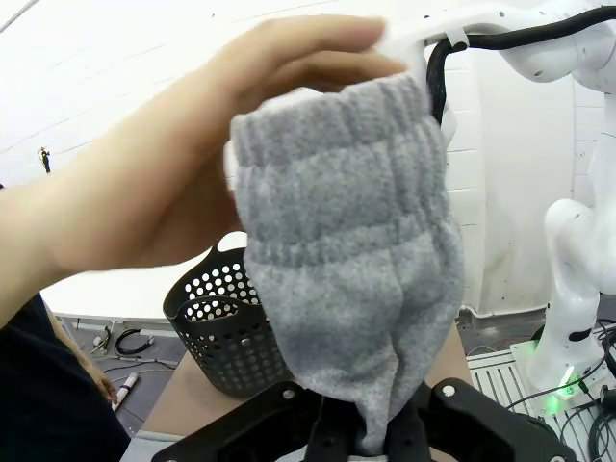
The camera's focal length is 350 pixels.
- more distant of the spot at pixel 64,162 / the spot at pixel 134,344: the spot at pixel 134,344
- range to the spot at pixel 568,293: 50.1 cm
- the spot at pixel 264,162 z-depth: 7.1 cm
- the spot at pixel 466,235 range from camera: 164.9 cm
- nearest pick (the spot at pixel 542,410, the spot at pixel 347,375): the spot at pixel 347,375
